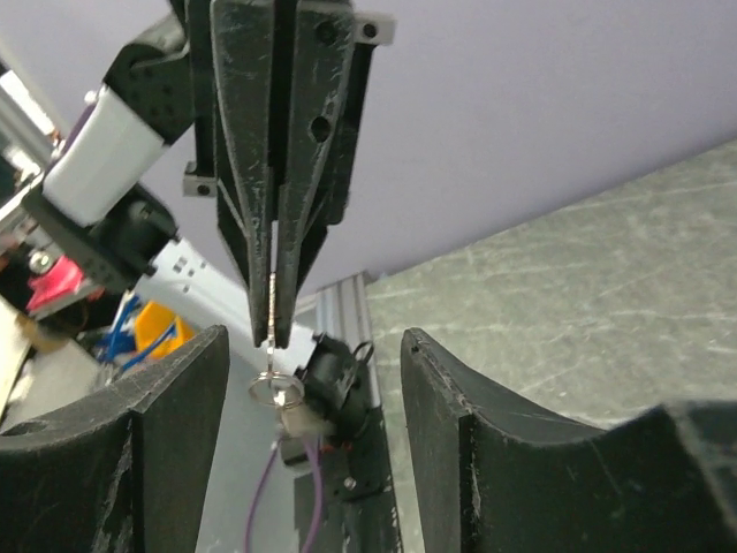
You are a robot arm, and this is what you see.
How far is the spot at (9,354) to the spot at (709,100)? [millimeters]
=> 3382 mm
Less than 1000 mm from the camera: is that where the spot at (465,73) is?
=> yes
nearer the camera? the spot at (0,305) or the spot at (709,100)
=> the spot at (709,100)
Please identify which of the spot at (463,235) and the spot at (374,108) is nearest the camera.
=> the spot at (374,108)
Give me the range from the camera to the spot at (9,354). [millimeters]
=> 2784 mm
